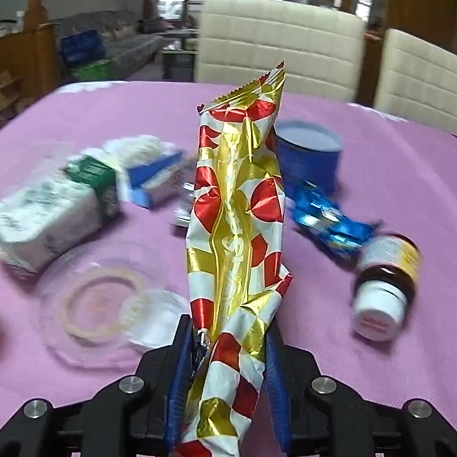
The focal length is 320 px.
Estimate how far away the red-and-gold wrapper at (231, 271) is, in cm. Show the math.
True size ≈ 4.4 cm
Edge pixels: (186, 265), (291, 279)
Size in the image = sqrt((291 - 186)^2 + (279 - 265)^2) = 106 px
Distance from the camera = focal length * true size / size in the image = 320 * 4.4 / 106 = 13.3 cm
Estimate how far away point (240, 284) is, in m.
0.127
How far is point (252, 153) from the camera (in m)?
0.150
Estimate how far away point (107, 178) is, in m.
0.225
